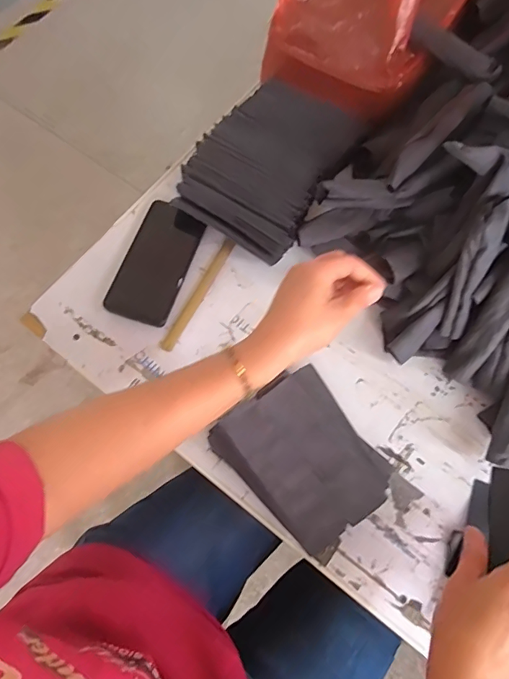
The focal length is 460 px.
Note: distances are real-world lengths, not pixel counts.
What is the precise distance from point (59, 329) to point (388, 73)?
0.49 m

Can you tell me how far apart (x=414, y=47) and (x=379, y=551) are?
22.87 inches

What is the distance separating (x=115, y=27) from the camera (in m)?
1.94

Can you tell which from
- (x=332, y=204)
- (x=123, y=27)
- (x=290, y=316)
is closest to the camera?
(x=290, y=316)

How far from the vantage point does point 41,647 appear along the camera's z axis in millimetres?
271

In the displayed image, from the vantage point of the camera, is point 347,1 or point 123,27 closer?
point 347,1

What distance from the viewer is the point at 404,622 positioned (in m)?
0.45

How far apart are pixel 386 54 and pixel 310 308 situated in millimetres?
339

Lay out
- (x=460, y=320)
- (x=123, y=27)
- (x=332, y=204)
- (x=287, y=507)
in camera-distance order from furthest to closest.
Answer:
(x=123, y=27) > (x=332, y=204) > (x=460, y=320) > (x=287, y=507)

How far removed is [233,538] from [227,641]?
0.356 feet

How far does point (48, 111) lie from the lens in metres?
1.98

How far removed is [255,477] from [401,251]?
299 millimetres

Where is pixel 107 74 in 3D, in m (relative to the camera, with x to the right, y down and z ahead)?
(-0.644, -1.163, 2.017)

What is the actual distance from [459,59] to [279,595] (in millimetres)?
690

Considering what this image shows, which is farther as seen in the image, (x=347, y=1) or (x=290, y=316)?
(x=347, y=1)

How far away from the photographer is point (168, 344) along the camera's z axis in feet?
1.77

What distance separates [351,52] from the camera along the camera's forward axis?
540 mm

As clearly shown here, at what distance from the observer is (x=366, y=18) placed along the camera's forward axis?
1.708 ft

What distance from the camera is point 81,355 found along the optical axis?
21.21 inches

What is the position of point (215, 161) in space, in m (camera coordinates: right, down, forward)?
(-0.050, -0.227, 0.584)

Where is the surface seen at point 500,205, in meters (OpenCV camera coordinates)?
(0.236, -0.129, 0.440)

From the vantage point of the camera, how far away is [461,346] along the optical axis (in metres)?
0.51

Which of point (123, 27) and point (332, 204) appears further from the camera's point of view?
point (123, 27)
